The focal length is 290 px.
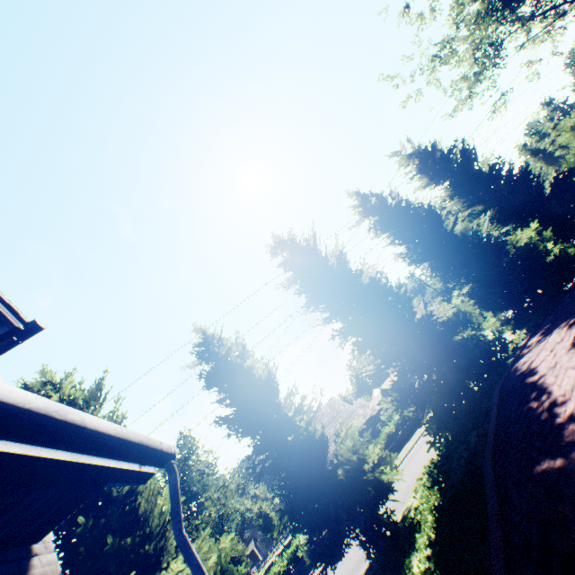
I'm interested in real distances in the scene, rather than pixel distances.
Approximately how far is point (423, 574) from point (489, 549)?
212 centimetres

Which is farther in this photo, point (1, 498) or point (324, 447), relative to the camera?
point (324, 447)

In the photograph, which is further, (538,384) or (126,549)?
(126,549)

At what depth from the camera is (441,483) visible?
6449mm

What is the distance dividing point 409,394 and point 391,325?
244 centimetres

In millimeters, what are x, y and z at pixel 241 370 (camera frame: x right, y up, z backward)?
(-1613, -2897, -10023)

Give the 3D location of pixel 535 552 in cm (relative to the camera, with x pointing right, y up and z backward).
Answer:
(226, -242, -262)

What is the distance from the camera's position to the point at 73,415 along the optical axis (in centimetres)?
194

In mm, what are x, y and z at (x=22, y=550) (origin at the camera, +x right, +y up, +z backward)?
(-2527, -2510, -2746)

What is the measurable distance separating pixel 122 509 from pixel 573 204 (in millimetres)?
23060

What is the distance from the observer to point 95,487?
3.08 m

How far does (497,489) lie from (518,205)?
15286 millimetres

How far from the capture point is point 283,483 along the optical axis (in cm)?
861

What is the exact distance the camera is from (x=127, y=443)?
252 cm

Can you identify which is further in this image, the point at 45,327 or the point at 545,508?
the point at 45,327

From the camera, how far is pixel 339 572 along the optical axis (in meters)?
14.2

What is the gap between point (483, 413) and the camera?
599 centimetres

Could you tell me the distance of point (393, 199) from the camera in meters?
14.9

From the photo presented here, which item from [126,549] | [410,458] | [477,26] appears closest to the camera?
[126,549]

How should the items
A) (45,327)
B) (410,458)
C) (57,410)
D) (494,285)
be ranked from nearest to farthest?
(57,410)
(45,327)
(494,285)
(410,458)

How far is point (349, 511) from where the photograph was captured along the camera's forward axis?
7.93 metres

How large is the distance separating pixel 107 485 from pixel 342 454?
21.5 feet

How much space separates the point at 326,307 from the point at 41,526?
1014cm
